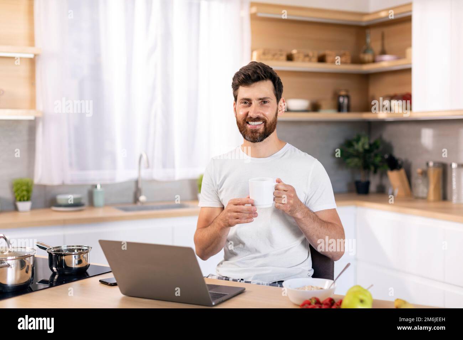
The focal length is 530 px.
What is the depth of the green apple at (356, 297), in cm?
136.5
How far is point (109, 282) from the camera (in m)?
1.786
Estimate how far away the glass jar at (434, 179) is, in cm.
392.6
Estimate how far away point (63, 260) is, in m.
1.892
